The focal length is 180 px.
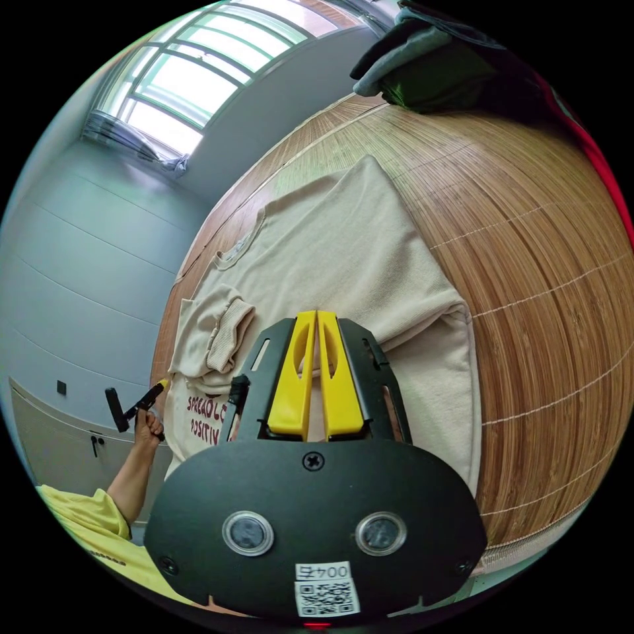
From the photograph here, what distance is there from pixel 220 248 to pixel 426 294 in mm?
714

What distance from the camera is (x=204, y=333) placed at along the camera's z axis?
1.142ft

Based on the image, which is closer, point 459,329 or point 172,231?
point 459,329

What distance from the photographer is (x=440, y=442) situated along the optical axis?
0.095m

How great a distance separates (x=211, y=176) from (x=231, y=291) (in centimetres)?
243.0

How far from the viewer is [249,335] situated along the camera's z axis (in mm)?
272

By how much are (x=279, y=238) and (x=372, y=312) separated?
9.89 inches

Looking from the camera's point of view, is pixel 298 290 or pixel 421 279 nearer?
pixel 421 279

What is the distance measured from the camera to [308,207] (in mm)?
309

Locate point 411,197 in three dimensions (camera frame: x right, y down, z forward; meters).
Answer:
(0.119, -0.162, 0.188)

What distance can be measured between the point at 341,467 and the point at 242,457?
0.030 m

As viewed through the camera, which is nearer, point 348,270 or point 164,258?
point 348,270

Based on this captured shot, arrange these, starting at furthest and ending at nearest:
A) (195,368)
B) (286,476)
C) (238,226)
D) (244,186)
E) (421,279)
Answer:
(244,186)
(238,226)
(195,368)
(421,279)
(286,476)

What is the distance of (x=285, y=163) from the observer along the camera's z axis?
554 millimetres

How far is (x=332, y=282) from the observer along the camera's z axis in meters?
0.203

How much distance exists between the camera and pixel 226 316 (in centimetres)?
31.2

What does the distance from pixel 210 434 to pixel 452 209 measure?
50.5cm

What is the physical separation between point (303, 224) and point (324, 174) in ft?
0.588

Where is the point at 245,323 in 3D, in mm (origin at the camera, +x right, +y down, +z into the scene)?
(-118, -1, 284)

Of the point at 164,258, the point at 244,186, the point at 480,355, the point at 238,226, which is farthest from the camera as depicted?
the point at 164,258

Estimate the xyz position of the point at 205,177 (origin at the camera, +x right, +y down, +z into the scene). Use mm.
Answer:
(-1407, -1811, 1608)

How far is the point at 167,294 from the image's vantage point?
1.578 metres

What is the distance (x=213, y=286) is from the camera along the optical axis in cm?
49.4
